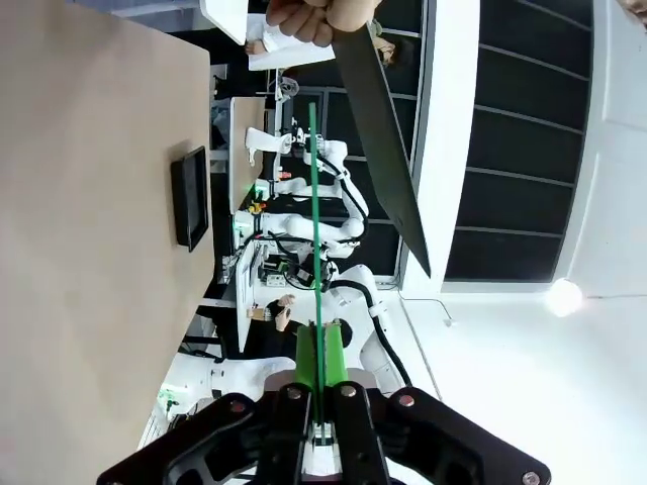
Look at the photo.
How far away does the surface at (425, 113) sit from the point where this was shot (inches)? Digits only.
172.4

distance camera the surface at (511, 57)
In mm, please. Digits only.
4134

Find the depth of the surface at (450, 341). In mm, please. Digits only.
4433

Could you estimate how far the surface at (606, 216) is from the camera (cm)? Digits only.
426.6

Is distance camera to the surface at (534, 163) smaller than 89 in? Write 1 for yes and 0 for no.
0

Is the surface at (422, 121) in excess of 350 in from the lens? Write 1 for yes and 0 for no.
0

